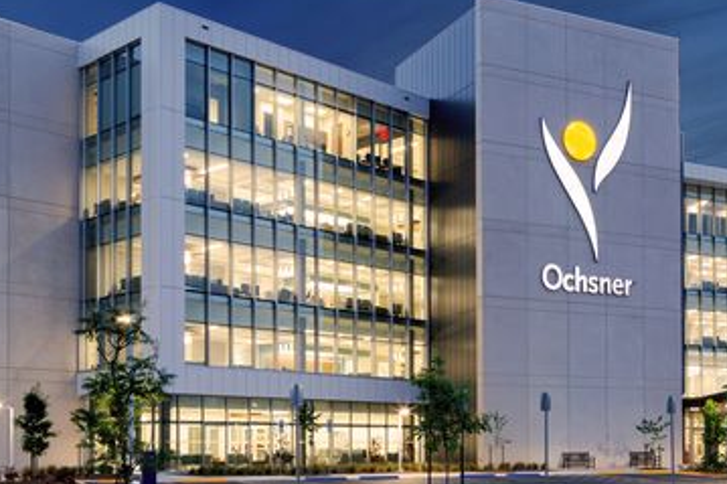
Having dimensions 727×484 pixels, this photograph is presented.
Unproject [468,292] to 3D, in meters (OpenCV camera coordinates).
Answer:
(5.55, 2.65, 62.52)

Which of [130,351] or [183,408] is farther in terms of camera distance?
[183,408]

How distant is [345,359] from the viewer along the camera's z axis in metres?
61.7

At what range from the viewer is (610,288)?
65.5 m

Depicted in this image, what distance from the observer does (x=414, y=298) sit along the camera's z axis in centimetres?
6578

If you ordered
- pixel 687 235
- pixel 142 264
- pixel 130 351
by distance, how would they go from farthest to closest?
1. pixel 687 235
2. pixel 142 264
3. pixel 130 351

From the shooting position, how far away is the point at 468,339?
6231cm

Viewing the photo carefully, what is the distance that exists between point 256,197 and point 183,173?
4999mm

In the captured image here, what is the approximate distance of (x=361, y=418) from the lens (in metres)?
61.5

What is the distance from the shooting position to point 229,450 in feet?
179

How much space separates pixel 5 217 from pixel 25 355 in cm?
633

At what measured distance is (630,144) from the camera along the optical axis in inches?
2626

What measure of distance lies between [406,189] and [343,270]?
6.73 meters

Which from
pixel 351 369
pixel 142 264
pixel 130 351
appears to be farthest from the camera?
pixel 351 369

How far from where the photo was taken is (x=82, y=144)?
57.8m

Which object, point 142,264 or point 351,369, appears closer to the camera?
point 142,264

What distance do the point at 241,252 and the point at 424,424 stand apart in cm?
2100

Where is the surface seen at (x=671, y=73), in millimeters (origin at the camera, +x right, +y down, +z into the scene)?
(18101, -9871, 68707)

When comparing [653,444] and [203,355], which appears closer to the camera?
[203,355]

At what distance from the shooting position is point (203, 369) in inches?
2076

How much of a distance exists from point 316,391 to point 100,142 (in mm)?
15773

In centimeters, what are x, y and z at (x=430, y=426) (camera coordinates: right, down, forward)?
(209, 571, 3725)

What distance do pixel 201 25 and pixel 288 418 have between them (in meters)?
19.0
